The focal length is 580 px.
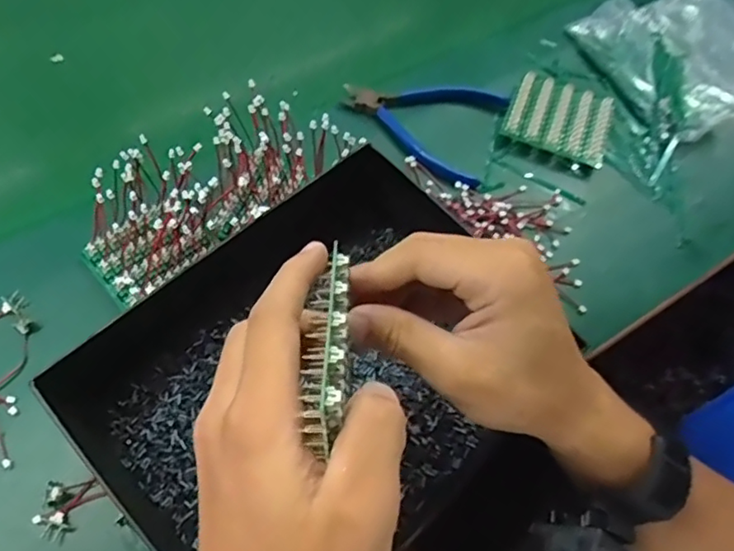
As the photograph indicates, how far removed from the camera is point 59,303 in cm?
41.0

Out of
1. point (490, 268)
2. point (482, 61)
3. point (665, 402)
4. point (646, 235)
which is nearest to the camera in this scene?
point (490, 268)

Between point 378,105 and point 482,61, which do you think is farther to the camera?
point 482,61

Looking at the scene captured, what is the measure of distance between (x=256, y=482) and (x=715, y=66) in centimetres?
58.4

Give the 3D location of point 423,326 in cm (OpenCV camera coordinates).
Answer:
(2.4, 2.2, 24.6)

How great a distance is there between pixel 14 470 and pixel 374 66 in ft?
3.630

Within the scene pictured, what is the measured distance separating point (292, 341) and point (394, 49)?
113.4 cm

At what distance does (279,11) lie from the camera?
2.571ft

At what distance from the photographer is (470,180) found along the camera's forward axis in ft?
1.553

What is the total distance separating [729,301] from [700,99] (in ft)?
1.097

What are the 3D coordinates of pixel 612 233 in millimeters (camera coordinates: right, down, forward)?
(200, -34, 472)

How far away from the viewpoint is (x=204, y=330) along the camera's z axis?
351 mm

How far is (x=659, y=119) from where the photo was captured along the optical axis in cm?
52.3

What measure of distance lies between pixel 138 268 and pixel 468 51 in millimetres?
928

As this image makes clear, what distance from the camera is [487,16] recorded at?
104.5 cm

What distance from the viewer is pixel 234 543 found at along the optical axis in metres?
0.184

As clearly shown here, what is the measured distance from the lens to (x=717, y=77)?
1.770 ft

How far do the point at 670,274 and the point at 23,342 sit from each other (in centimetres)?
47.9

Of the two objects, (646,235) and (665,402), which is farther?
(665,402)

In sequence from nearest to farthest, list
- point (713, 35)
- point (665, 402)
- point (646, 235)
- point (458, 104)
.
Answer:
point (646, 235) → point (458, 104) → point (713, 35) → point (665, 402)

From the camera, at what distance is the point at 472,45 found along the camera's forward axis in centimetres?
112.4

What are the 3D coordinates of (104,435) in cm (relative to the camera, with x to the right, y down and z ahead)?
(-15.0, 9.2, 33.1)

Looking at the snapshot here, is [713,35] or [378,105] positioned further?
[713,35]
